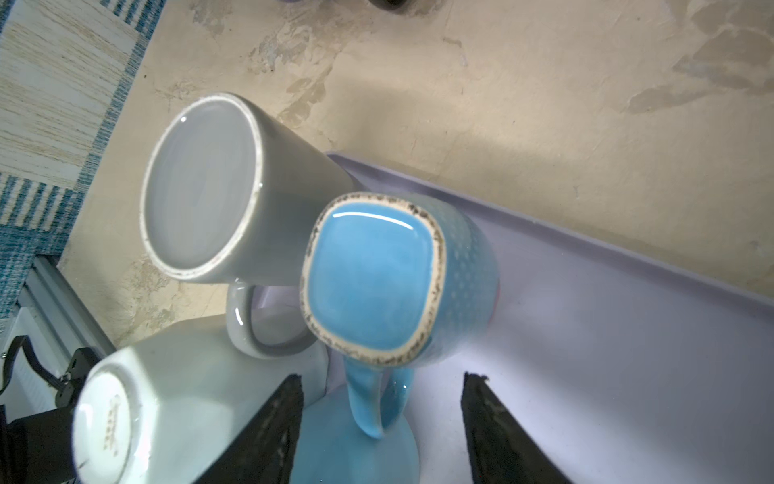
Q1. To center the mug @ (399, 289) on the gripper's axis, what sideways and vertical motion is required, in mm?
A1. To point right at the mug @ (399, 289), I need to shift 6 millimeters right and 37 millimeters up.

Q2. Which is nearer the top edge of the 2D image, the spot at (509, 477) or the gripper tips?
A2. The gripper tips are nearer the top of the 2D image than the spot at (509, 477).

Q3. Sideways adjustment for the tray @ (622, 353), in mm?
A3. To be in line with the tray, the fingertips should slide 126 millimeters right.

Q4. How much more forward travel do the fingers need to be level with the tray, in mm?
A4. Moving straight along its axis, the tool tip reaches the level of the tray after 38 millimeters.

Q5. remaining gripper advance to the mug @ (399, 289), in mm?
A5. Along where the gripper points, the separation between its tips and the mug @ (399, 289) is 7 millimeters.

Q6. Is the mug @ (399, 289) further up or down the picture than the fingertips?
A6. In the picture, the mug @ (399, 289) appears further up.

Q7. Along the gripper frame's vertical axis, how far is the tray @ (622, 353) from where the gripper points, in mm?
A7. The up/down offset of the tray @ (622, 353) from the tool axis, in the gripper frame, is 26 millimeters down.

